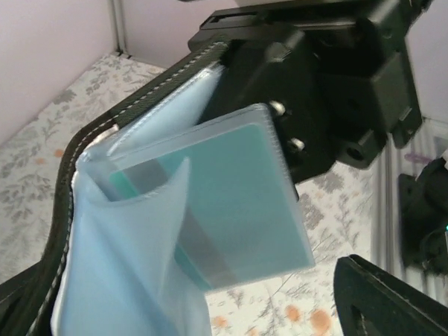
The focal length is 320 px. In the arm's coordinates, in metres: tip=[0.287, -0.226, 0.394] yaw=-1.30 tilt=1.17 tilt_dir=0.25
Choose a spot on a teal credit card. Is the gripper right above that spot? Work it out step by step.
Teal credit card: at (242, 238)
Spot straight below the gripper: below the image
Error right in the image ≈ 0.015 m
Error up in the image ≈ 0.022 m
Image right, in the arm's axes = (cos(yaw), sin(yaw)) = (cos(-1.30), sin(-1.30)) = (0.267, -0.964)
Image up, in the arm's axes = (-sin(yaw), cos(yaw)) = (0.964, 0.267)
Move = error right × image right + error up × image up = 0.015 × (0.267, -0.964) + 0.022 × (0.964, 0.267) = (0.025, -0.009) m
New position = tip + move = (0.287, -0.226) + (0.025, -0.009) = (0.312, -0.235) m
Length of the move = √(0.025² + (-0.009)²) = 0.027 m
Lined up (within 0.02 m)? 0.027 ≥ 0.02, so no
